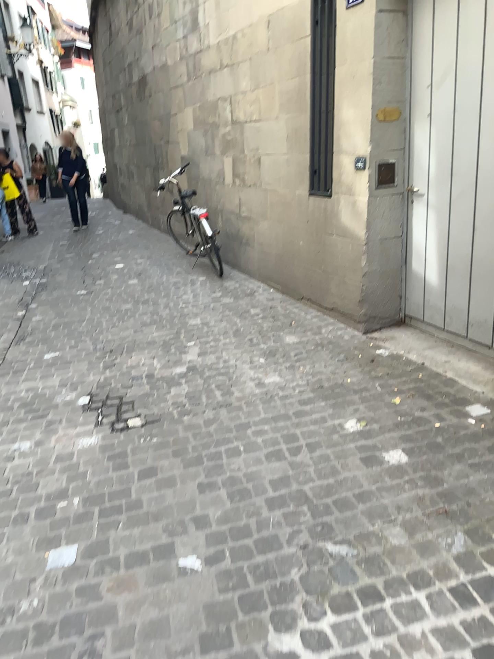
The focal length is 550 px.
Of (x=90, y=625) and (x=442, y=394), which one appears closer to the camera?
(x=90, y=625)

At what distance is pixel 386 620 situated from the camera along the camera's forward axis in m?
1.70

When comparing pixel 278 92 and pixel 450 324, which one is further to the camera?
pixel 278 92

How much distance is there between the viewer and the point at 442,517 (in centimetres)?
211

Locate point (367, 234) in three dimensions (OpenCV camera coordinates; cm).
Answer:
(85, -62, 382)

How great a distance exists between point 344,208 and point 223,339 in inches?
52.2

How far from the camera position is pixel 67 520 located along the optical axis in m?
2.32

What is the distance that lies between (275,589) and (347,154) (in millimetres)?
2986

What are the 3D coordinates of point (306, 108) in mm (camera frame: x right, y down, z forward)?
(476, -1691, 4320)

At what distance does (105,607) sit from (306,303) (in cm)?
336

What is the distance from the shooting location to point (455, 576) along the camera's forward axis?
184 cm

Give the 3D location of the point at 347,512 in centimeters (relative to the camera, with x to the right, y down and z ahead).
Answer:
(41, 76, 219)

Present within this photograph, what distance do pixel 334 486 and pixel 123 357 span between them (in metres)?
2.14

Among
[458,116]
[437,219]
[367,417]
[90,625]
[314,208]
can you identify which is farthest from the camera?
[314,208]

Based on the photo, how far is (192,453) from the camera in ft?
8.87

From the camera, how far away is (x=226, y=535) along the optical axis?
2.13 metres

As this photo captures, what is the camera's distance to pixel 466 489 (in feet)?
7.40

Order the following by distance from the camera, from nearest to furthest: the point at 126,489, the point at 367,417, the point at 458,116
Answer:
the point at 126,489 < the point at 367,417 < the point at 458,116

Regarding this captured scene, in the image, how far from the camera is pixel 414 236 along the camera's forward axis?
3.86 m

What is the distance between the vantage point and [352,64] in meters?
3.69

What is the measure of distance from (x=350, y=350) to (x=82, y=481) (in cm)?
200

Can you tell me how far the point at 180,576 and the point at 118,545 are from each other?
0.32 meters

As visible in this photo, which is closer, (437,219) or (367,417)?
(367,417)
